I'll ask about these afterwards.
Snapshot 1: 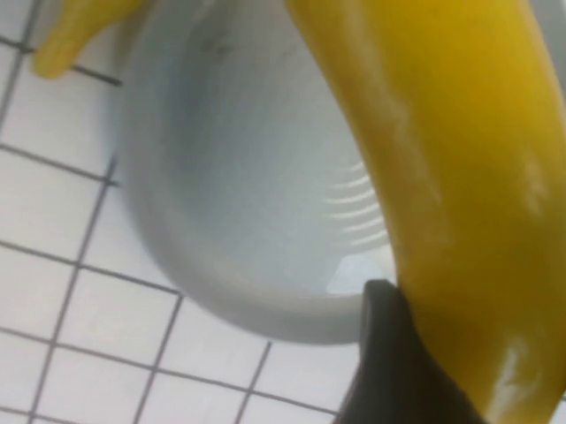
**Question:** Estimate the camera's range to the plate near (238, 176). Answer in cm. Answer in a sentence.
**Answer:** The camera is separated from the plate near (238, 176) by 23.4 centimeters.

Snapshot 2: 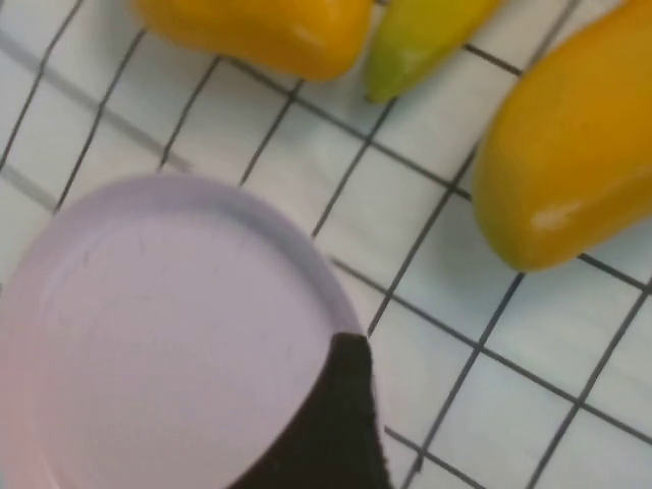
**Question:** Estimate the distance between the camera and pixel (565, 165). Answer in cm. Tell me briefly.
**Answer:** The camera sees pixel (565, 165) at a depth of 18.9 centimeters.

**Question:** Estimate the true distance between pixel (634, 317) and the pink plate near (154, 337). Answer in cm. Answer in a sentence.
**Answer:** The real-world distance between pixel (634, 317) and the pink plate near (154, 337) is approximately 19.4 centimeters.

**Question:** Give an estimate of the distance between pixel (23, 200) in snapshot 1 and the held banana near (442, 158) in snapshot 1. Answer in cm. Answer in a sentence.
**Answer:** The segment joining pixel (23, 200) in snapshot 1 and the held banana near (442, 158) in snapshot 1 has a length of 19.2 centimeters.

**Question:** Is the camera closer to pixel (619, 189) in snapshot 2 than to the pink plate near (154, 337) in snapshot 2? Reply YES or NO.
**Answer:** YES.

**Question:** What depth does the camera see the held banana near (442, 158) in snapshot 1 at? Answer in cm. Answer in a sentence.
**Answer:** The held banana near (442, 158) in snapshot 1 appears at a camera distance of 9.5 centimeters.

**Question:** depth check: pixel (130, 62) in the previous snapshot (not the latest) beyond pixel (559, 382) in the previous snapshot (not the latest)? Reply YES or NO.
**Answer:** YES.

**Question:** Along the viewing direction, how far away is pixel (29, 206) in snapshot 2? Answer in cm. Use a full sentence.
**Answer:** The camera's distance to pixel (29, 206) in snapshot 2 comes out to 30.2 centimeters.

